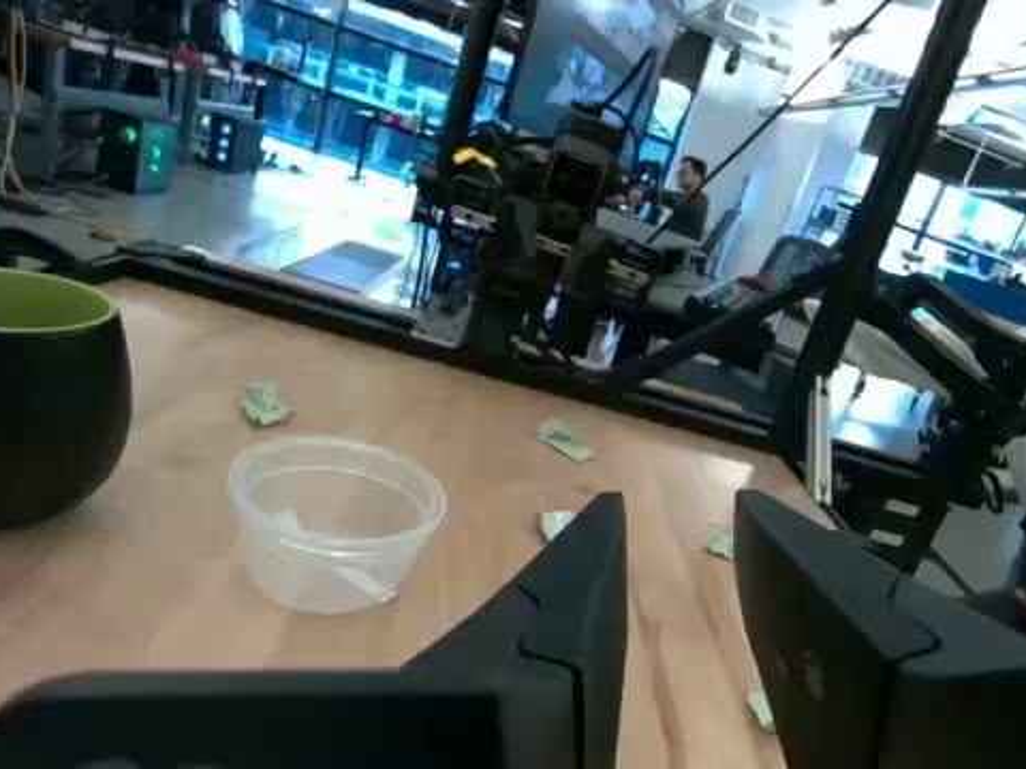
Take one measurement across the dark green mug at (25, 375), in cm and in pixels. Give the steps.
Physical span ≈ 12.5 cm
Edges: (25, 272), (25, 524)
Apparent span = 524 - 272 = 252 px
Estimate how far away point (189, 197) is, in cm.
499.0
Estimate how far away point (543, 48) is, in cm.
122.9
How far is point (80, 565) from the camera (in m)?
0.318
